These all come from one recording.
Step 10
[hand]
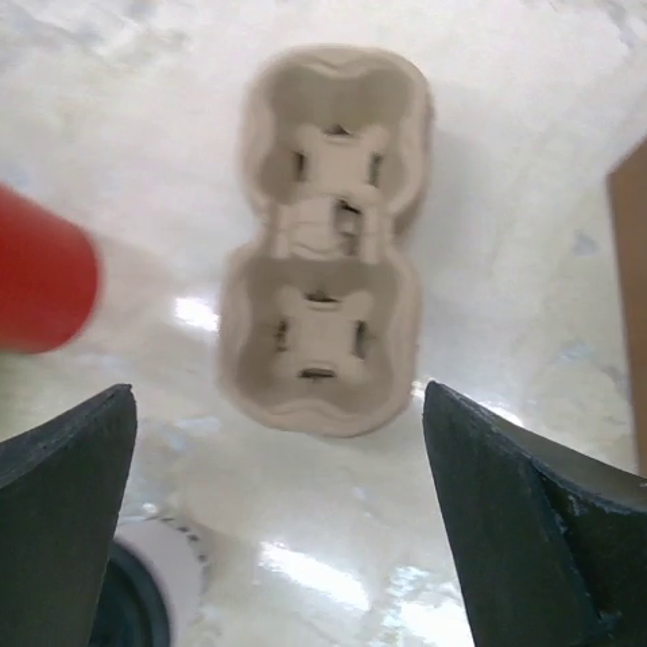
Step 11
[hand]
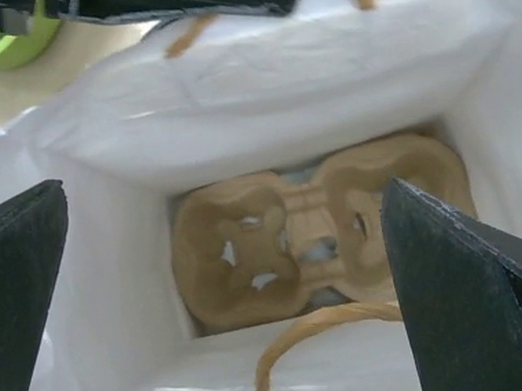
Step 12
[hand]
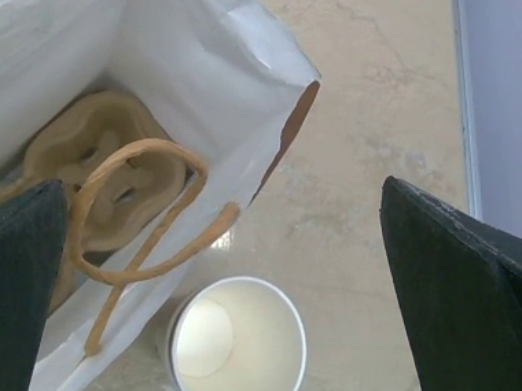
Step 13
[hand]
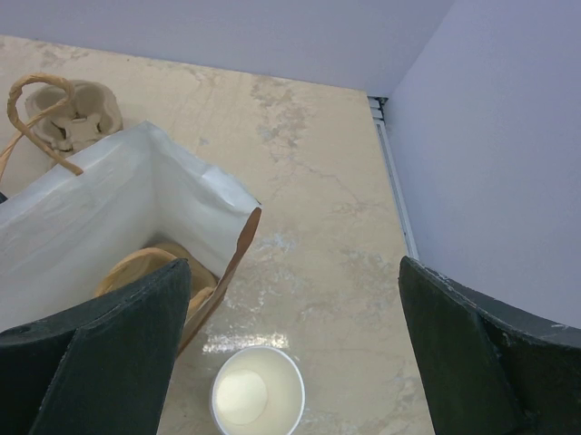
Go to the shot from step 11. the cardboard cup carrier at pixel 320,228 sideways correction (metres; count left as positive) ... -0.07
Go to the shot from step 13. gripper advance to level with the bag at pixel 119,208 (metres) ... 0.13
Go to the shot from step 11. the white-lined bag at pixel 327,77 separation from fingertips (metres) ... 0.10
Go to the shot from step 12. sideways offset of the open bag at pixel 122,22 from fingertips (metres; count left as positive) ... 0.07
